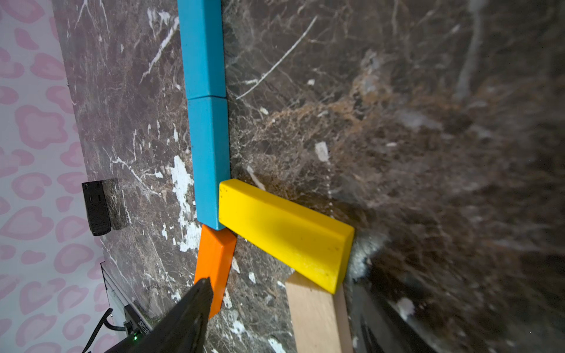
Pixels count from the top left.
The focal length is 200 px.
Only counting the approach direction, the yellow block seen at (305,238) is forward of the fingertip plane by 0.6 inches.
Relative to the jaws, the side-to-side position of the orange block seen at (216,249) is 2.0 inches left.
Seen from the wrist camera, the blue block seen at (199,12) is offset from the fingertips by 2.0 inches left.
